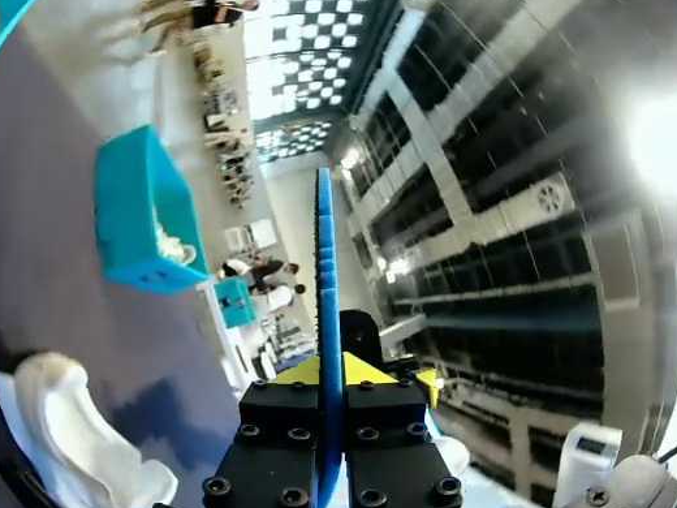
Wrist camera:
In camera coordinates, the spot at pixel (257, 210) has a depth of 731.6 cm.
In camera coordinates, the spot at pixel (160, 401) has a depth of 41.3 cm.
In camera coordinates, the spot at pixel (184, 397) has a depth of 52.7 cm.
